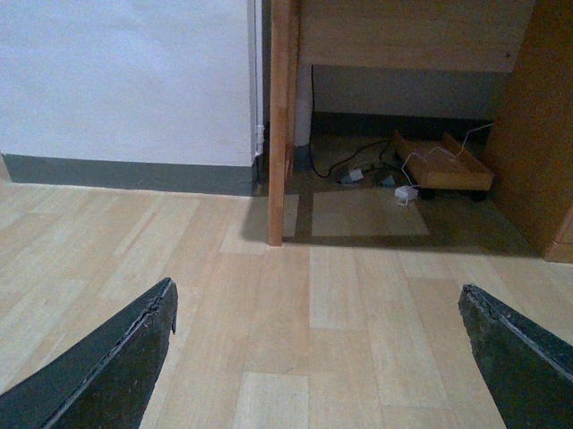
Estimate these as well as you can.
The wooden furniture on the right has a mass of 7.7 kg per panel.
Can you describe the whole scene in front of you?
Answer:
I see a wide area of pale wood-look flooring leading to a white wall with a grey baseboard. On the right is a brown wooden desk or table, with cables, plugs and a low wooden object on the floor beneath it. Dark gripper fingers show at the lower left and right.
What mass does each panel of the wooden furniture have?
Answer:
7.7 kg
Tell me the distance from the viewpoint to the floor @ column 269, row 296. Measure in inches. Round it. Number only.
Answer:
32
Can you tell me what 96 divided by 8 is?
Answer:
12
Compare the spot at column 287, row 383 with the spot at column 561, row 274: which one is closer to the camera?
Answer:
spot at column 287, row 383
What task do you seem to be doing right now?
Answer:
Unclear; the gripper is holding nothing visible
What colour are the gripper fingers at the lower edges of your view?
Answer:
Black
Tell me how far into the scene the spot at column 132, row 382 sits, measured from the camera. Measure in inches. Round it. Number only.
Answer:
3
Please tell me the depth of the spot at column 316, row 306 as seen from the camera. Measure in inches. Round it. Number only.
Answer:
32
